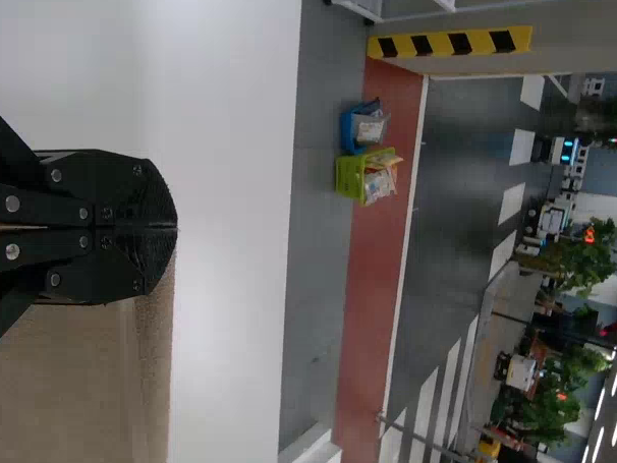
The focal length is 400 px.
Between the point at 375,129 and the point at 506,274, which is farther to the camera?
the point at 506,274

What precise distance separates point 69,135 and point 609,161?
15.40m

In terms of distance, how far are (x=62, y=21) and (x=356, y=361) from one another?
284.6 centimetres

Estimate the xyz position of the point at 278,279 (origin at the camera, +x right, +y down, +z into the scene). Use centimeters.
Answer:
(-4.4, 7.0, 58.9)

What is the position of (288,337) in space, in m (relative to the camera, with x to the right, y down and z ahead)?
(-0.104, 0.554, 2.100)

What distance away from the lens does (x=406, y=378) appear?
3.91 m

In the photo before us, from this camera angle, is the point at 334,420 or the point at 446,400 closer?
the point at 334,420

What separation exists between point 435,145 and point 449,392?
392.6cm

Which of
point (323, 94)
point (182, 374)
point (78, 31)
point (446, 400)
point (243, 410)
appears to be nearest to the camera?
point (78, 31)

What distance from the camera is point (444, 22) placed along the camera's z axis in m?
1.86

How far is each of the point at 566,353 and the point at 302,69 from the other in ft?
44.12

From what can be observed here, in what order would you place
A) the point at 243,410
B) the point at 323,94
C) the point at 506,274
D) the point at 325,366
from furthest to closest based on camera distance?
the point at 506,274 > the point at 325,366 > the point at 323,94 > the point at 243,410

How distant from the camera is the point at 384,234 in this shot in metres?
2.81

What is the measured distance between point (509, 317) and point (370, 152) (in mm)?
5159

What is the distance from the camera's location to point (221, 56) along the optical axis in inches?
17.02

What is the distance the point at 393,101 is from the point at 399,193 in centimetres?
67.5

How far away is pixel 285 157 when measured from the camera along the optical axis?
547mm

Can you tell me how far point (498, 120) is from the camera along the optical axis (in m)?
4.84

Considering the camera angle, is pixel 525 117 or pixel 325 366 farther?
pixel 525 117

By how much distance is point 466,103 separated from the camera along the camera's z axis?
372.2cm

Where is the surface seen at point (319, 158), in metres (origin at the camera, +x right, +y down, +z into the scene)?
(0.053, -0.367, 1.998)

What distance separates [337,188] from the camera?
2.16m

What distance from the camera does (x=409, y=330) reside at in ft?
12.14
